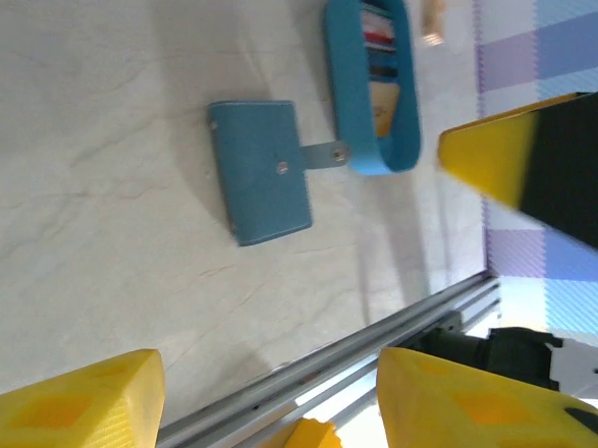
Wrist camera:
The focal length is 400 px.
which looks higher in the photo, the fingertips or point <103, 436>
the fingertips
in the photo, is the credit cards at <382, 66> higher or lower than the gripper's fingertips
higher
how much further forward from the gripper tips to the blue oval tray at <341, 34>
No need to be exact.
approx. 13 inches
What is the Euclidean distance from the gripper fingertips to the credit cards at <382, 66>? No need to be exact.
approx. 15 inches
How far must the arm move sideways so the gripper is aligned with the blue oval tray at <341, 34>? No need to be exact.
3 inches right
